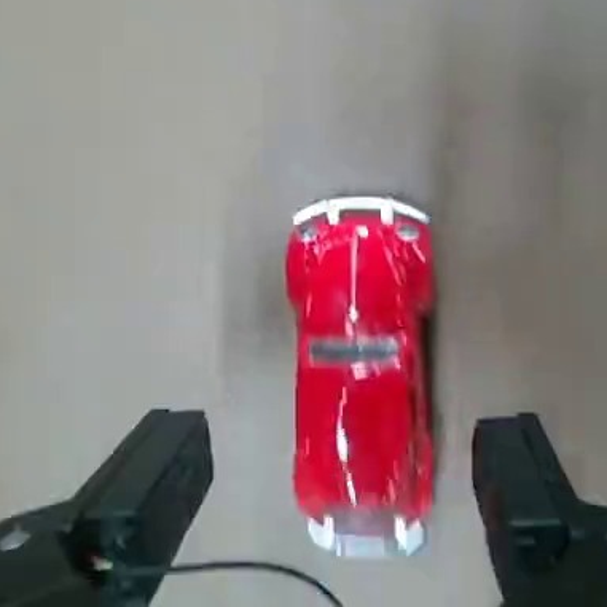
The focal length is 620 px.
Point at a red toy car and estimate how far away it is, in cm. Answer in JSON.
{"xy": [360, 376], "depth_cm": 18.3}
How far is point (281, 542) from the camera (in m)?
0.219
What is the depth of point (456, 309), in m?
0.206
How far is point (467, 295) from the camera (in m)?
0.205
